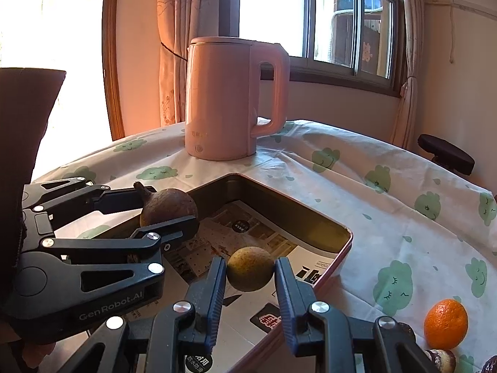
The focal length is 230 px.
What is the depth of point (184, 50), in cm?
73.9
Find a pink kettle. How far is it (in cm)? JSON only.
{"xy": [224, 128], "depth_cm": 35.9}
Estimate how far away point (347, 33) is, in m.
1.220
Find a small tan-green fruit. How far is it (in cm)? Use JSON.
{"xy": [250, 266], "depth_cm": 11.4}
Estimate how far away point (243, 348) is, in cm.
13.5
